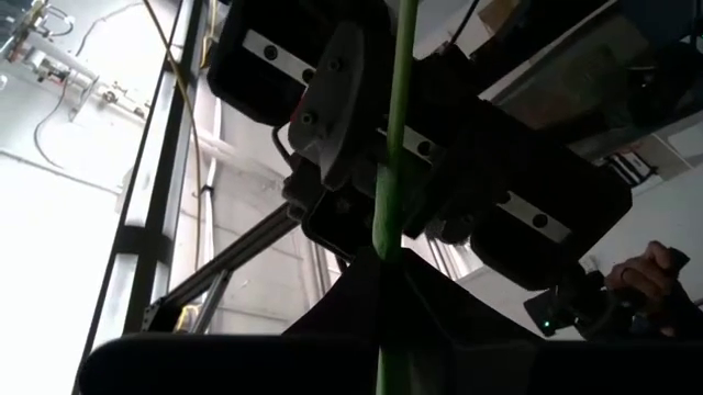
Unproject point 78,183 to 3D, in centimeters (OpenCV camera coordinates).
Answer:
(-192.4, -11.4, 247.2)

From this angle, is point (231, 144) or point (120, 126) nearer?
point (120, 126)

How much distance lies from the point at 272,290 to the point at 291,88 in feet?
10.707

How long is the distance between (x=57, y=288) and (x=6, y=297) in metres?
0.214

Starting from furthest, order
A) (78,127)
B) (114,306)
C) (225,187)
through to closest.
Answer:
1. (225,187)
2. (78,127)
3. (114,306)

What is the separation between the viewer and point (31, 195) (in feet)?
7.316

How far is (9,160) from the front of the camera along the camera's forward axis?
2252 millimetres

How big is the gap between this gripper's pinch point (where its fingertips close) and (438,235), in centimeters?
5.9

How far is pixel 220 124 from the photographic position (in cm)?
373.8

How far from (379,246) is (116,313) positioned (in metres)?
1.549

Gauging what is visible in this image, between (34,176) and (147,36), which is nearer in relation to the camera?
(34,176)

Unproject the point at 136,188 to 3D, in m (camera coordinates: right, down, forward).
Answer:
(-1.112, -0.061, 1.818)

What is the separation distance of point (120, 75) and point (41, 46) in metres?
0.553

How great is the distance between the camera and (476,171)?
14.8 cm

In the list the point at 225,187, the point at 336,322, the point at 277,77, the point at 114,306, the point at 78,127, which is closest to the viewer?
the point at 336,322

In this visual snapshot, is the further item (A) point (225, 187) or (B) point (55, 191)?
(A) point (225, 187)

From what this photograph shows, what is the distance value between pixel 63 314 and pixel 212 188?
1.506 metres

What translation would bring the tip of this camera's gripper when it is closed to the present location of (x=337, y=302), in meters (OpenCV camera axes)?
(-0.014, 0.001, -0.040)

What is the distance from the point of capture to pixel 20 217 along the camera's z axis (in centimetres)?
212.3

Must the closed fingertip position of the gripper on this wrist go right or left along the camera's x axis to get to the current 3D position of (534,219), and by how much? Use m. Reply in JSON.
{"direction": "right", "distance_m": 0.073}

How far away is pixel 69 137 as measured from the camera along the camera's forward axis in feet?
8.564

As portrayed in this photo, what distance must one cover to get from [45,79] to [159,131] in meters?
1.397

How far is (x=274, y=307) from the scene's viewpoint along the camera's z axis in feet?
10.349

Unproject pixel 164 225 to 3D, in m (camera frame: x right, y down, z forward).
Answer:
(-0.927, 0.125, 1.739)

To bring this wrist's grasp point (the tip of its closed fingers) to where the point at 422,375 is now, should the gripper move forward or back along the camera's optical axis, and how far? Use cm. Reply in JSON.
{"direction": "back", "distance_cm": 3.9}

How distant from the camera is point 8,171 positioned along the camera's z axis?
2.214 meters

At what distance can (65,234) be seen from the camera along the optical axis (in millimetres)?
2243
